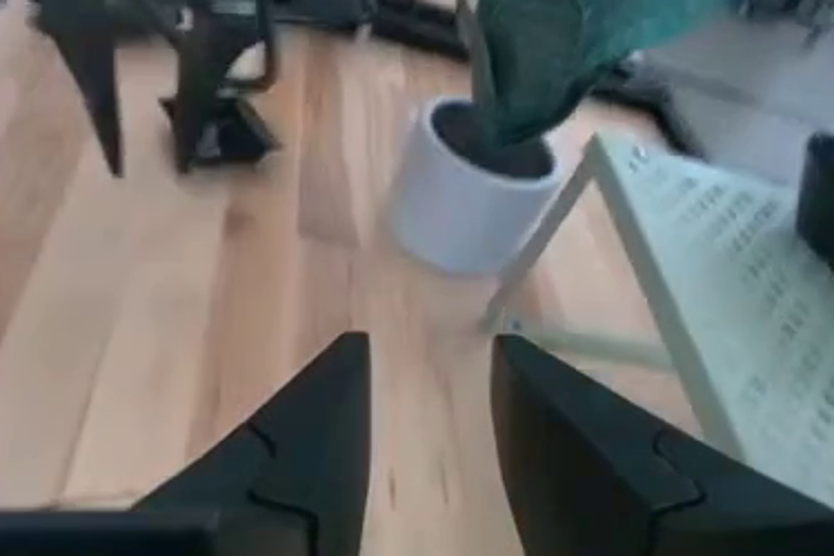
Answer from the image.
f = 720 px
camera to the white pot at (x=463, y=214) distance pls
In cm, please. Answer in JSON. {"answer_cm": 42.4}
Operator check: the white pot at (x=463, y=214) left or right of TCP? Answer in JSON. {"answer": "right"}
